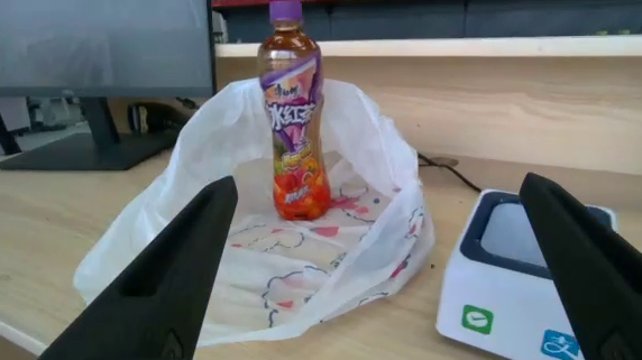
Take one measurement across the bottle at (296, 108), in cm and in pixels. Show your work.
Actual size ~ 5.6 cm
Opposite edges: (267, 111), (321, 107)
Apparent size = sqrt((321 - 267)**2 + (111 - 107)**2) = 54 px
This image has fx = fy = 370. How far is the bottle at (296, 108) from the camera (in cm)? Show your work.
Depth = focal length * actual size / apparent size = 370 * 5.6 / 54 = 38.4 cm
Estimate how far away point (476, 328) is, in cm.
24.7
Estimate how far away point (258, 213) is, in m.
0.44
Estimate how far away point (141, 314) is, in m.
0.07
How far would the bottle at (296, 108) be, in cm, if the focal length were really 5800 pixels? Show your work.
Depth = focal length * actual size / apparent size = 5800 * 5.6 / 54 = 601.5 cm
